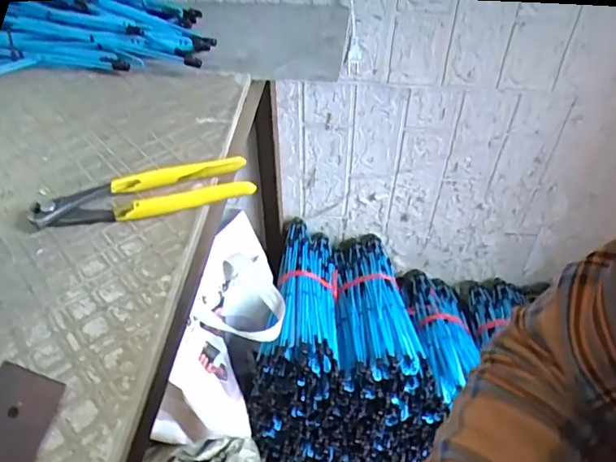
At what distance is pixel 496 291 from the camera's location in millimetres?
950

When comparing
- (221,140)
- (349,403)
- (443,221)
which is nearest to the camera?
(221,140)

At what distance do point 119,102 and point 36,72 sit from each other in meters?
0.13

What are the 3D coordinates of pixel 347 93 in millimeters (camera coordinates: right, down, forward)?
(59, -204, 771)

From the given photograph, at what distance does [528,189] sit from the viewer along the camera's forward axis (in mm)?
844

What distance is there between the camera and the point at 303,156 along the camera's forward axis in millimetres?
872

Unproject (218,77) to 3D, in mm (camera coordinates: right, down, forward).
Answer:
(-98, -167, 566)

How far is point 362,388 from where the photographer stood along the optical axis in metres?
0.75

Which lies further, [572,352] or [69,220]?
[69,220]

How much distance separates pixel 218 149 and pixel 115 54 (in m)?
0.20

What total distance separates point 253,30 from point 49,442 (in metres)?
0.50

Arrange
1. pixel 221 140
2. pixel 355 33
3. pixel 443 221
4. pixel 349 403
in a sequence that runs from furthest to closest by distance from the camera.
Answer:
pixel 443 221 > pixel 349 403 > pixel 355 33 > pixel 221 140

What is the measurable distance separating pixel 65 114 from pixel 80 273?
223mm

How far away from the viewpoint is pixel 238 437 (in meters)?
0.81

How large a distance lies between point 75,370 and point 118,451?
0.06m

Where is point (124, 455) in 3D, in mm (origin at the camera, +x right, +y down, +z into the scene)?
(-97, 118, 275)

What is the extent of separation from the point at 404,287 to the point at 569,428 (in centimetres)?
76.2

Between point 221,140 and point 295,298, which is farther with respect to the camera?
point 295,298

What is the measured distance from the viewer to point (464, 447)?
0.883ft

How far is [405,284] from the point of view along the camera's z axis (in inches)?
40.57

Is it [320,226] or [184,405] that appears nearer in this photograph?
[184,405]

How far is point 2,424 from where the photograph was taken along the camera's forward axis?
0.26 meters

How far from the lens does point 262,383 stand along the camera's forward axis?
0.77 metres
